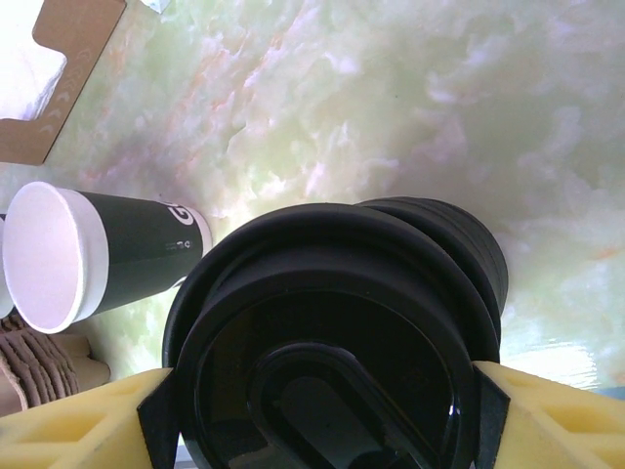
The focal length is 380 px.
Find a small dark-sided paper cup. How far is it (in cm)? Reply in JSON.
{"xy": [85, 254], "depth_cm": 19.8}
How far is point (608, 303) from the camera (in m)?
0.18
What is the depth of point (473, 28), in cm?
19.8
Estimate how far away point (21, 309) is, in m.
0.23
